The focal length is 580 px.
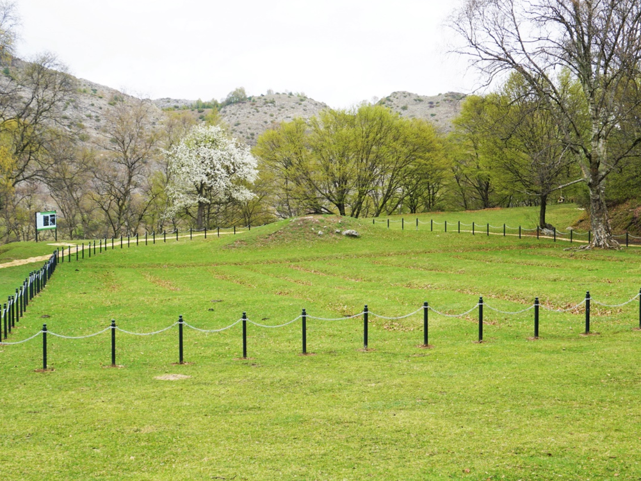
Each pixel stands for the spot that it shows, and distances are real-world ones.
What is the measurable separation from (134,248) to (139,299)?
863 inches

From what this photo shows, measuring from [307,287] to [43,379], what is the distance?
1515cm

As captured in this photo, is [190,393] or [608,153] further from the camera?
[608,153]

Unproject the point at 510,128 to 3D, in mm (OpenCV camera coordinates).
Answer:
(14511, -8555, 44215)

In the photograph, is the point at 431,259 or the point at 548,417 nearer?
the point at 548,417

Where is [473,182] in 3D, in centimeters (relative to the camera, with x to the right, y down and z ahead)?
(2075, -791, 7853)

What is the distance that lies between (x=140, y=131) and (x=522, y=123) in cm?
4657

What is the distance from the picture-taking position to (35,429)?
30.9 ft

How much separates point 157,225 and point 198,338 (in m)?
64.9

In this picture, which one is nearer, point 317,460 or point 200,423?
point 317,460

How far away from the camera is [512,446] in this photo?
8.13m

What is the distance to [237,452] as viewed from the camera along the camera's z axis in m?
8.35

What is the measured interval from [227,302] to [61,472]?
52.8 feet

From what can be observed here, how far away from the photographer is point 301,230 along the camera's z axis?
46954 millimetres

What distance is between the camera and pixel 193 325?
19675 millimetres

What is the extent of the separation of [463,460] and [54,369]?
10680 millimetres

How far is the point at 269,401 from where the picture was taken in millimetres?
11039

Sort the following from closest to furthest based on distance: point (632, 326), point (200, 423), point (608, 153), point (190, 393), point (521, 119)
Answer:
point (200, 423) → point (190, 393) → point (632, 326) → point (521, 119) → point (608, 153)

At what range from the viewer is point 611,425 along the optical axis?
8823 mm

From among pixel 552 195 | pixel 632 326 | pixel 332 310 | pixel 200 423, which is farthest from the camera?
pixel 552 195

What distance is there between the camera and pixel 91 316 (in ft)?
70.5

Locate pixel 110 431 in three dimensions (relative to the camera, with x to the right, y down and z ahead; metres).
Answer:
(-3.40, 3.09, 9.30)

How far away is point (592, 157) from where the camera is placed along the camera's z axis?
115ft
